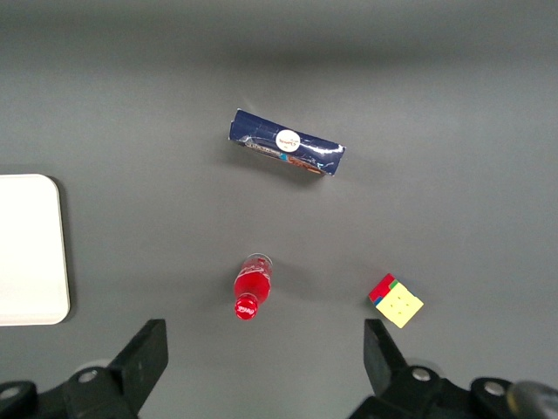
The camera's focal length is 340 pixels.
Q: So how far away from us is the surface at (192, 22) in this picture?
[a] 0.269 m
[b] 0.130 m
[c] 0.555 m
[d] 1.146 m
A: [c]
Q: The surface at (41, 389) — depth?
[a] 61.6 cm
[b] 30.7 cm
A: [a]
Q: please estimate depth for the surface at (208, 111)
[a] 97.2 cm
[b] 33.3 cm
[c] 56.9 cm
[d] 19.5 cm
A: [c]
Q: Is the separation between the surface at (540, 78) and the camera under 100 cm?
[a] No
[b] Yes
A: [b]
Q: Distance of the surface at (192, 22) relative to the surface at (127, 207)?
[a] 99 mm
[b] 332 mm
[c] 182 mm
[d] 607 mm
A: [b]
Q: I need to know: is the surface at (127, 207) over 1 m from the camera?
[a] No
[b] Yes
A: [a]
